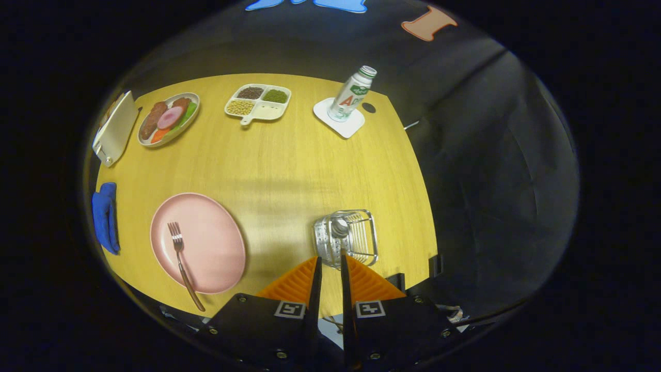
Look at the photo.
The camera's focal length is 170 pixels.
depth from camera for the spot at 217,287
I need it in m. Maybe 0.192 m.
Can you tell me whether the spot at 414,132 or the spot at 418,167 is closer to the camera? Closer: the spot at 418,167
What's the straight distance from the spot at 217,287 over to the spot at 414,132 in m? Straight line: 1.030 m.
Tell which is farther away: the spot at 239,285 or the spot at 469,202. The more distant is the spot at 469,202.
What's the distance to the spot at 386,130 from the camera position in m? About 0.523 m from the camera.
